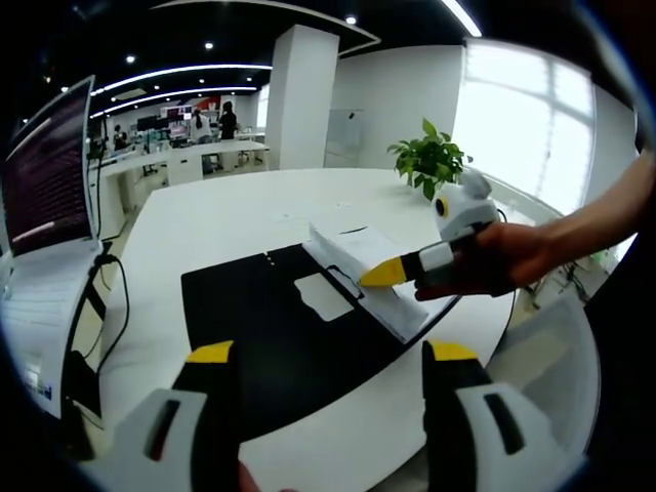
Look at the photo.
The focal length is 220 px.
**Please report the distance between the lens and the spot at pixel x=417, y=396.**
That's 21.1 cm.

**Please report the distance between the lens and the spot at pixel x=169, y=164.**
That's 165.5 cm.

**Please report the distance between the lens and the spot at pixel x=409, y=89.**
That's 223.7 cm.

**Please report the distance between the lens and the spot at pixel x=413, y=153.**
That's 90.5 cm.

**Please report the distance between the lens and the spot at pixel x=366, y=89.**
That's 276.4 cm.

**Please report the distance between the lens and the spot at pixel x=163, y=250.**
That's 40.3 cm.

